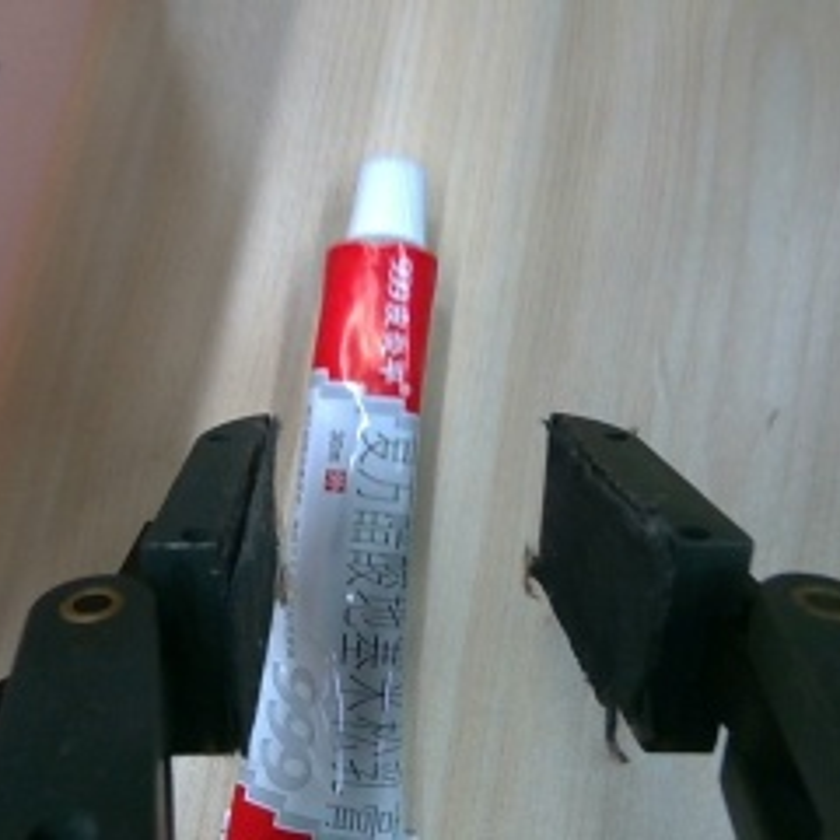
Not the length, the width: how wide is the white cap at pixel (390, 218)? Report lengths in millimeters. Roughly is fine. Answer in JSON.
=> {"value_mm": 13}
